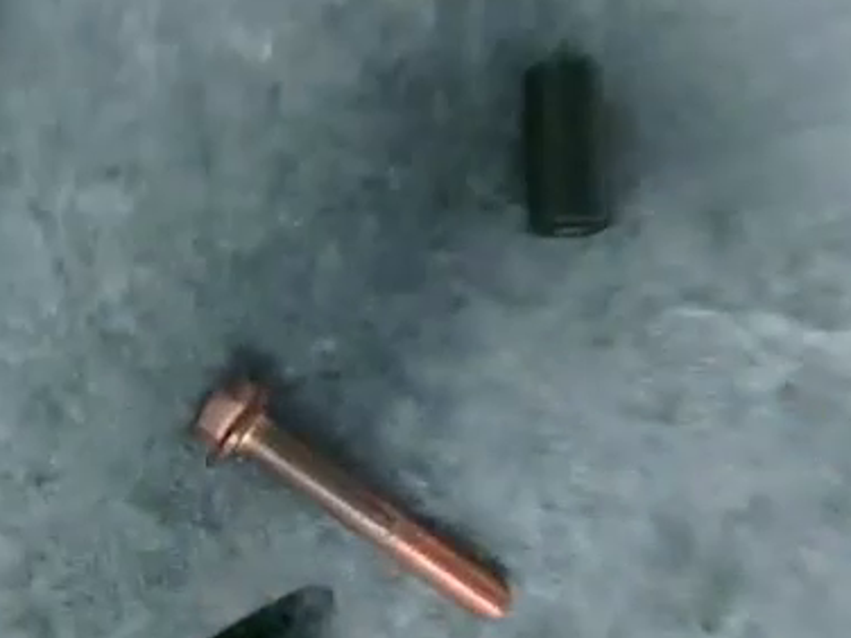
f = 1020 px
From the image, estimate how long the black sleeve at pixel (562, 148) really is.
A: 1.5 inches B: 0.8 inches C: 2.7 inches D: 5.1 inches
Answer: A
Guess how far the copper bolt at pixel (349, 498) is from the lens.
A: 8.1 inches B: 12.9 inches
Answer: A
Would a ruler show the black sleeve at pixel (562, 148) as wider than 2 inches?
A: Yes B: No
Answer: B
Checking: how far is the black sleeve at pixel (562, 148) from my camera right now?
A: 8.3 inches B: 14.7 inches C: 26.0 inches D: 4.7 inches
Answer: A
